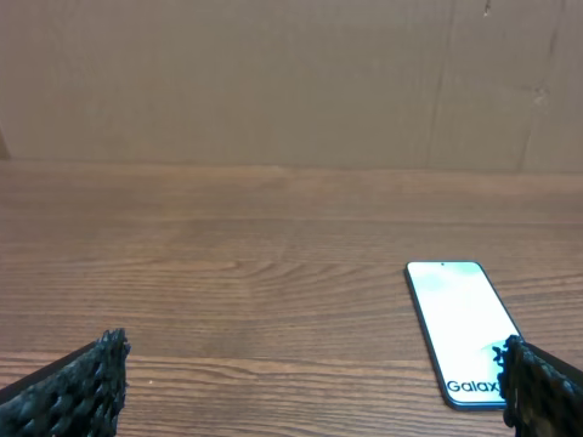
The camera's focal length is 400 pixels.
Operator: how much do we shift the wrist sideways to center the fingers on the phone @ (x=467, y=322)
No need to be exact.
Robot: Something like 123 millimeters to the right.
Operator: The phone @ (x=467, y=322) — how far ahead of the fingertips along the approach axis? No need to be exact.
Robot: 185 millimeters forward.
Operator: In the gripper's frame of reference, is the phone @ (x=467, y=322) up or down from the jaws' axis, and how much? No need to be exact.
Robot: You'd move 148 millimeters down.
